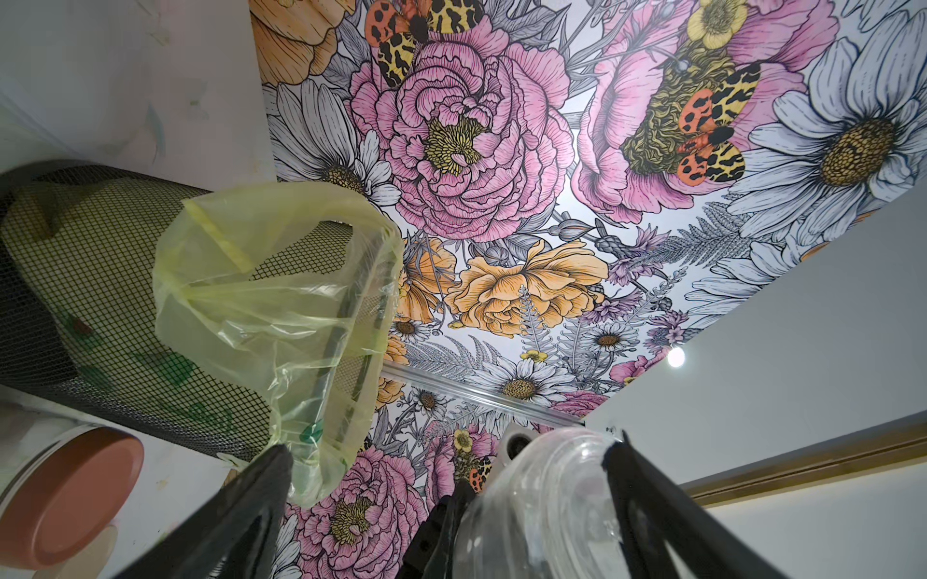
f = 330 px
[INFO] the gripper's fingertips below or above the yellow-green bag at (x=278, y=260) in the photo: below
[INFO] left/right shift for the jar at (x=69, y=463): 26.5cm left
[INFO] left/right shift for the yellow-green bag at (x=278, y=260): 10.9cm left
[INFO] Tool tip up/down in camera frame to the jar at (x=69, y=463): down
